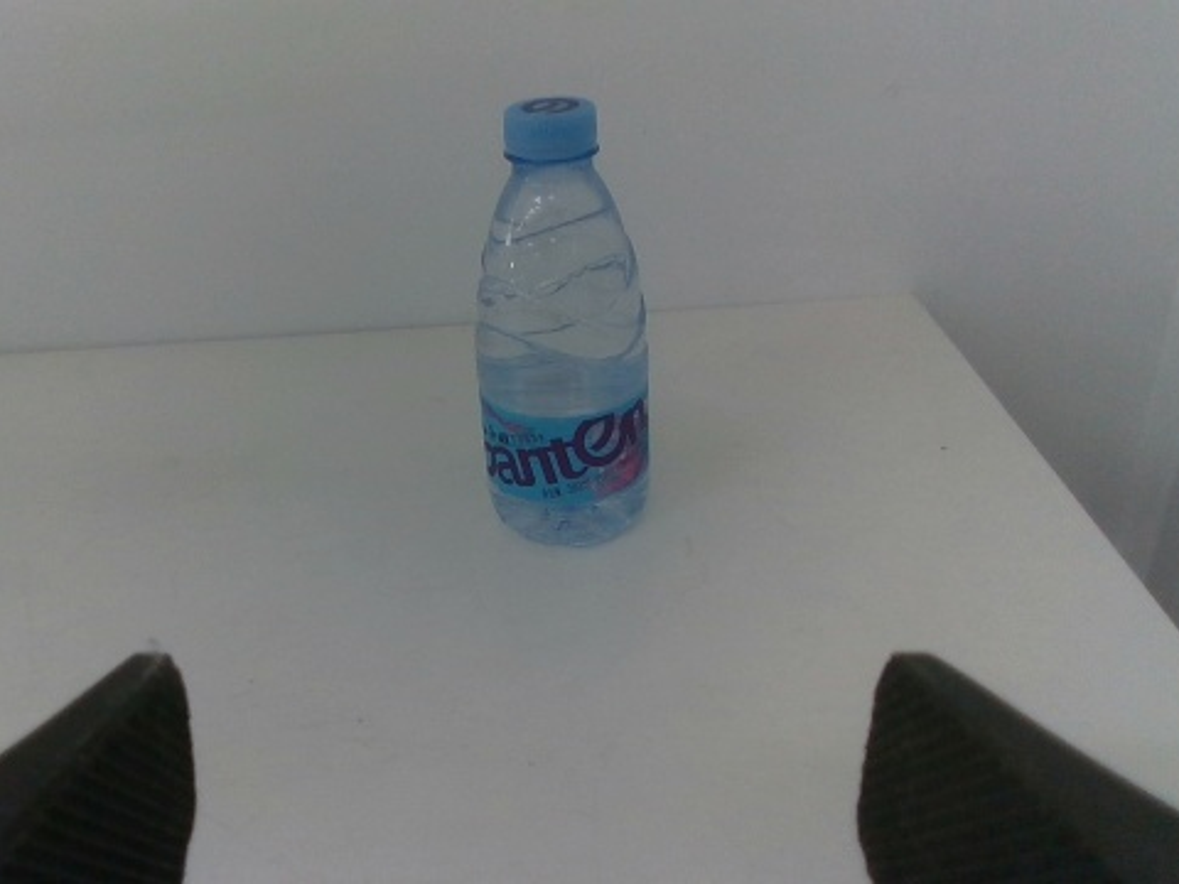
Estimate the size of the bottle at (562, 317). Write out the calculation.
Physical span ~ 16.6 cm
Edge pixels: (562, 96), (562, 543)
Apparent span = 543 - 96 = 447 px
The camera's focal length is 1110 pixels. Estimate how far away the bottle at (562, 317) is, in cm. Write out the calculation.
Distance from the camera = focal length * physical span / apparent span = 1110 * 16.6 / 447 = 41.2 cm
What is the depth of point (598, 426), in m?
0.408
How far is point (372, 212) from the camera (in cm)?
61.9
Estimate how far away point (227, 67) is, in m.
0.579
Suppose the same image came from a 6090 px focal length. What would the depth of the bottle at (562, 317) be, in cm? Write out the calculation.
Distance from the camera = focal length * physical span / apparent span = 6090 * 16.6 / 447 = 226.2 cm
